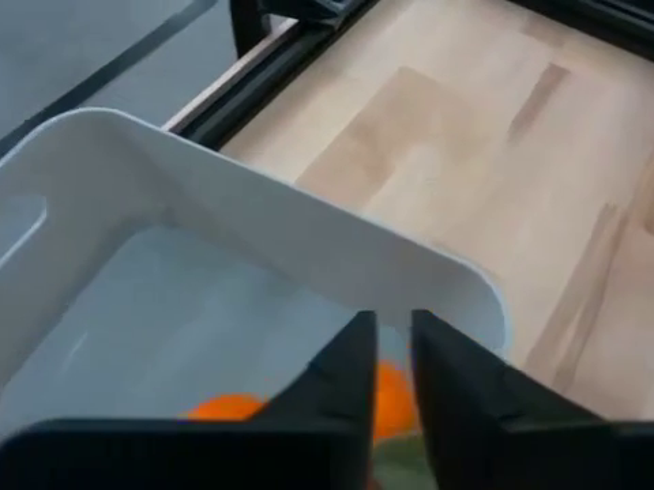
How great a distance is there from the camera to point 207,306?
8.93 inches

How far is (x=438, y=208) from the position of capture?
257 millimetres

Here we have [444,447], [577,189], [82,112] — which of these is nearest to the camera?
[444,447]

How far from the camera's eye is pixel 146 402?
8.13 inches

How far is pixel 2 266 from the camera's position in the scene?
187mm

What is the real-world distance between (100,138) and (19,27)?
6.452ft

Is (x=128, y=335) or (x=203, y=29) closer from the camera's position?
(x=128, y=335)

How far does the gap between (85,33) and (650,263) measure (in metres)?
1.962

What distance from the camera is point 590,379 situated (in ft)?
0.687

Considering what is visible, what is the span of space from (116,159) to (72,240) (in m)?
0.044

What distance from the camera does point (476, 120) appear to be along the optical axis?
0.947 feet

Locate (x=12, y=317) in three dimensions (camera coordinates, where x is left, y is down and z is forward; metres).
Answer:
(0.138, 0.032, 0.201)

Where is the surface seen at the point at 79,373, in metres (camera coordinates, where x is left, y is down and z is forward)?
(0.116, 0.061, 0.213)

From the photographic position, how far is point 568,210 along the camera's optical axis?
25.5 cm

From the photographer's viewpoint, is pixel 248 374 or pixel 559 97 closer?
pixel 248 374

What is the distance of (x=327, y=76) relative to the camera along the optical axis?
309mm

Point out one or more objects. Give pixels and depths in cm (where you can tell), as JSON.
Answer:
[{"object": "orange fruit", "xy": [386, 402]}, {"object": "white plastic bin", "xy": [210, 218], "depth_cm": 22.2}]

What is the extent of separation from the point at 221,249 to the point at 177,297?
3.3 centimetres
